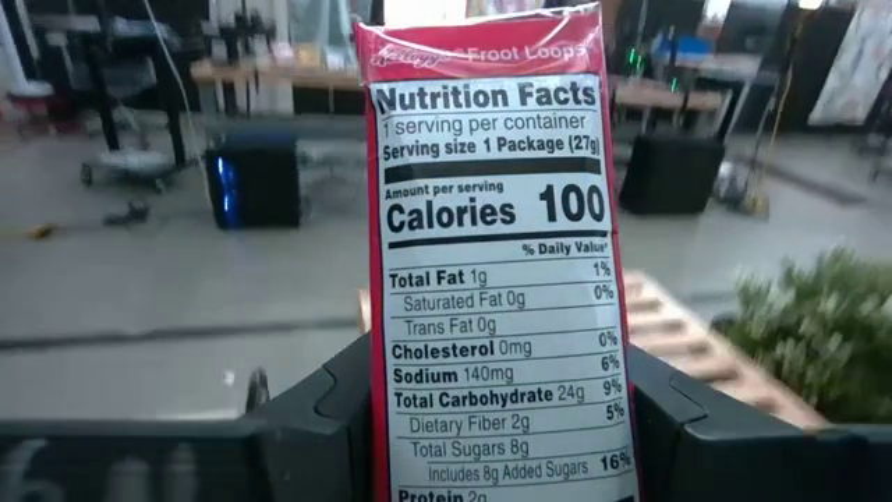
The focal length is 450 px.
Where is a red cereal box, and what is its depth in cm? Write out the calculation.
Position in the image: (495, 251)
Opposite edges: (370, 261), (618, 251)
Span in pixels = √((618 - 370)² + (261 - 251)²) = 248 px
Real span ≈ 3.8 cm
Depth = focal length · real span / span in pixels = 450 · 3.8 / 248 = 6.9 cm
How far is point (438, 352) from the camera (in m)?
0.068
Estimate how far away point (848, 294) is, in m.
0.332
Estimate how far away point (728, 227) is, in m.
3.493
